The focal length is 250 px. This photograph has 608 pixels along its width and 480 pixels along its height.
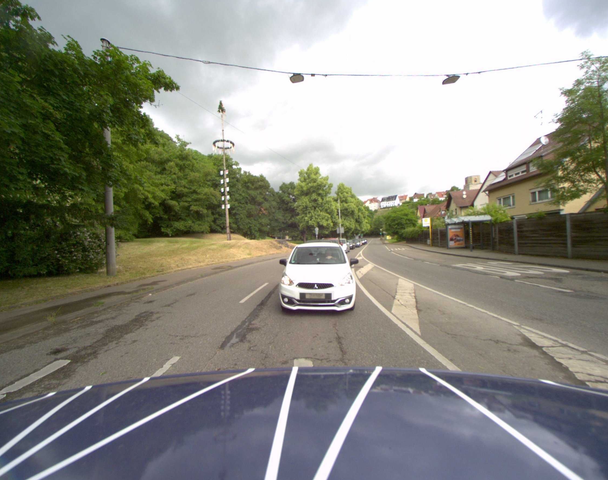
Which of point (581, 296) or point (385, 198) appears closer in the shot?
point (581, 296)

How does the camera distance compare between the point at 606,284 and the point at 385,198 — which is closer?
the point at 606,284

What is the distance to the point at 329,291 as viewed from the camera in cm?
478

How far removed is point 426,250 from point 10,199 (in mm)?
27058

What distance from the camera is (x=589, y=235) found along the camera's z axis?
11.0 metres

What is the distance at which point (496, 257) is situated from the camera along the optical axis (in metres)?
14.7

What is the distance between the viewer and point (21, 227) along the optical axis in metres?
6.48

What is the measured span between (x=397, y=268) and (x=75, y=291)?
13.7 m

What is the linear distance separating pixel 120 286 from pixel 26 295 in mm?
2381

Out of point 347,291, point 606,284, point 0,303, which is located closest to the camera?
point 347,291

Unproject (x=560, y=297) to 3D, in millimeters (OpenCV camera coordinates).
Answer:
(6855, 1532, 6844)

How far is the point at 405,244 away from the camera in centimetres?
4019

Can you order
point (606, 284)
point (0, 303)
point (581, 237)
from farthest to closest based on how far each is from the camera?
point (581, 237) > point (606, 284) > point (0, 303)

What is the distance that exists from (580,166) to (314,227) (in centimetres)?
3522

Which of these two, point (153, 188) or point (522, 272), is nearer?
point (522, 272)

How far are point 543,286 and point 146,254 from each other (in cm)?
2078

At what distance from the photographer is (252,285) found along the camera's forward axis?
9.39 meters

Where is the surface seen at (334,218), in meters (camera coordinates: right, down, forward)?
(5.44, -3.79, 44.99)

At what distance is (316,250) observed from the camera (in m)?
6.44

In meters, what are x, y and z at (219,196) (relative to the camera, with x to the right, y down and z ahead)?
(-13.73, -7.09, 39.75)

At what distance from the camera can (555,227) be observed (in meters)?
12.4

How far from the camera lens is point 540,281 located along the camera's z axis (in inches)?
337

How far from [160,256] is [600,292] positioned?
20127 mm
